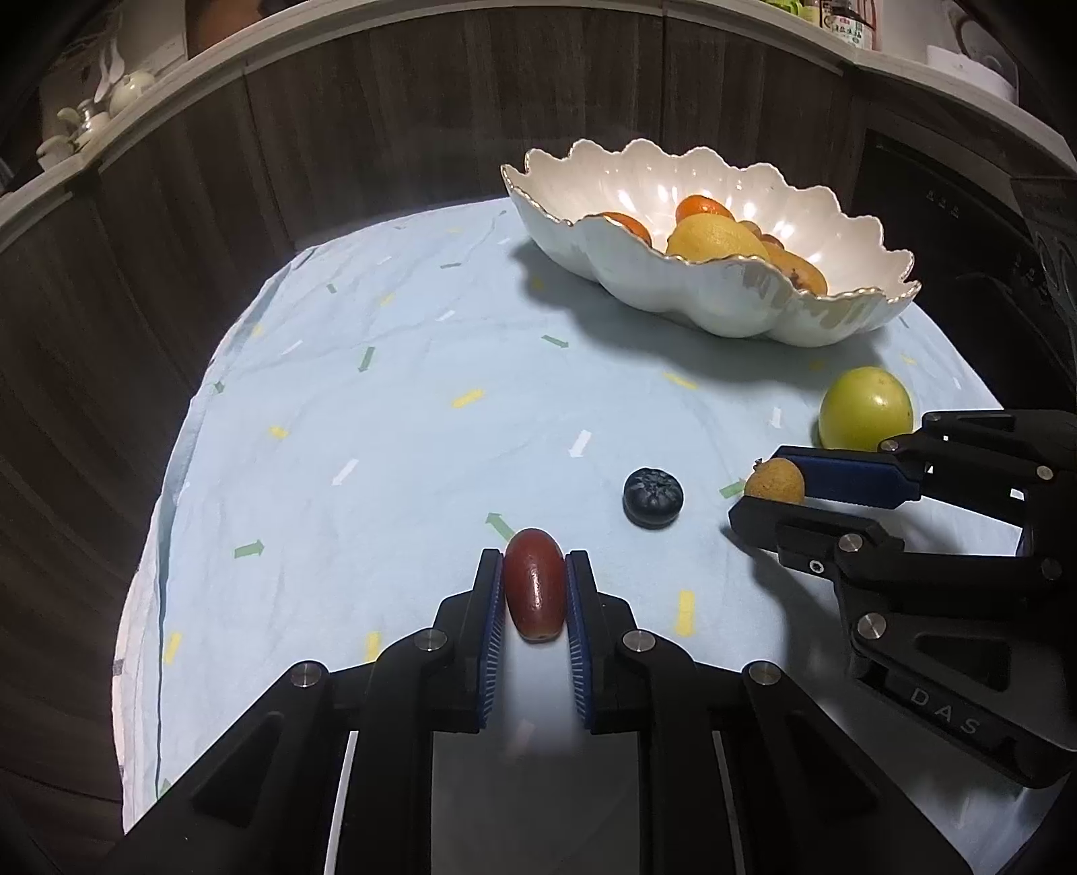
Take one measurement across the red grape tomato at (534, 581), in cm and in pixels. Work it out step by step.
Physical span ≈ 3.4 cm
Edges: (534, 528), (534, 643)
Apparent span = 643 − 528 = 115 px
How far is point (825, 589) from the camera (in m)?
0.12
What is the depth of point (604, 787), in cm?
8.7
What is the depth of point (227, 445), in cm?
16.6
